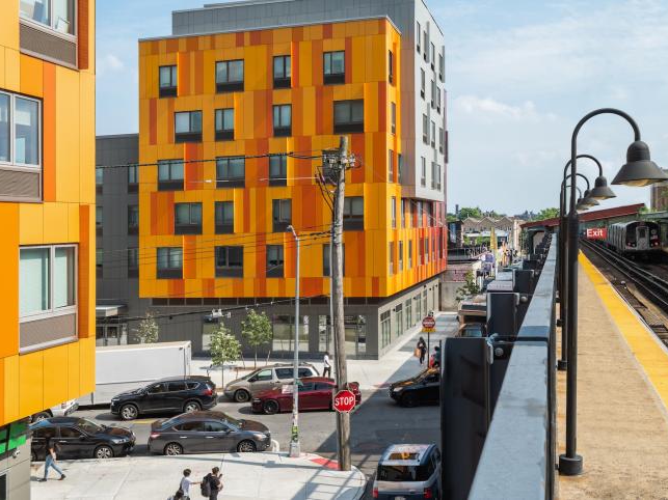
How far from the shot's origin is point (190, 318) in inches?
1956

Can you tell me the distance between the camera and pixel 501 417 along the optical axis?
2.64 metres

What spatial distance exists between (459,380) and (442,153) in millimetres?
61485

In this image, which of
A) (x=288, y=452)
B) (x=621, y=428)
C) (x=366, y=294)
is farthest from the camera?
(x=366, y=294)

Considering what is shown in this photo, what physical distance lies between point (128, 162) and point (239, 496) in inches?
1401

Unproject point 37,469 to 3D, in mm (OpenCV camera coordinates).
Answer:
(-9722, 7221, 25807)

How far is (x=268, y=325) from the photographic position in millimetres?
44603

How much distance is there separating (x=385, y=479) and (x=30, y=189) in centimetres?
1089

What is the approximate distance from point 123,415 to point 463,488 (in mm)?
30825

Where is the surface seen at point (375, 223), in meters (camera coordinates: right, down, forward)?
(2.50, -1.59, 46.48)

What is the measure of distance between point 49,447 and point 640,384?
1970cm

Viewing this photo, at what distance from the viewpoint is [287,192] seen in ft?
155

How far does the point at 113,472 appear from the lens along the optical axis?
982 inches

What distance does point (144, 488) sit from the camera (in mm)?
23024

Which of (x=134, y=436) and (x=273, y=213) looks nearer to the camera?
(x=134, y=436)

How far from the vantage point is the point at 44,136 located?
14284mm

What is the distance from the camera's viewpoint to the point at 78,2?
15346mm

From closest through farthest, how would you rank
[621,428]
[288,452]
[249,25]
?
[621,428] < [288,452] < [249,25]

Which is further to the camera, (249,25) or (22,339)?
(249,25)

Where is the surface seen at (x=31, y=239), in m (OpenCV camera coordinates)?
(-5.34, -0.19, 13.88)

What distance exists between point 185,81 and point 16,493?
3745 centimetres

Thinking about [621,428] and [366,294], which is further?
[366,294]

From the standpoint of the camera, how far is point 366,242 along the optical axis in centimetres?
4640
